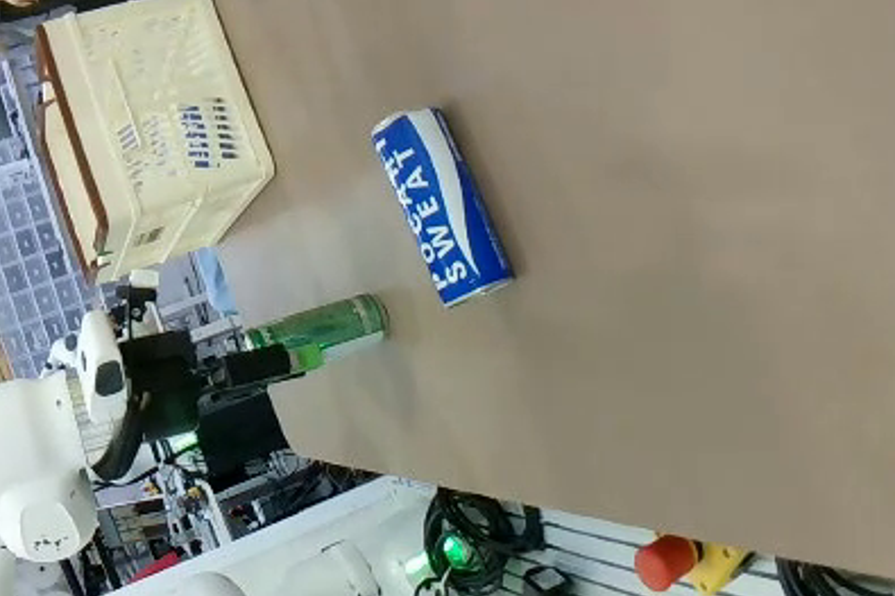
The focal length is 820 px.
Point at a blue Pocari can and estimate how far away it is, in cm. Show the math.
Location: (438, 191)
Endpoints: (402, 113), (481, 294)
Apparent span = √((481 - 402)² + (294 - 113)²) = 197 px
Actual span ≈ 12.9 cm
Distance from the camera = focal length · actual span / apparent span = 820 · 12.9 / 197 = 53.7 cm
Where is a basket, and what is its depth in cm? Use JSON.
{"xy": [155, 134], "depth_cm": 79.3}
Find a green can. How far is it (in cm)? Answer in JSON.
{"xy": [352, 322], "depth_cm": 73.4}
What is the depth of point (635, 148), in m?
0.386
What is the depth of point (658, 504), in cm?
47.8
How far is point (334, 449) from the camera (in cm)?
101.6
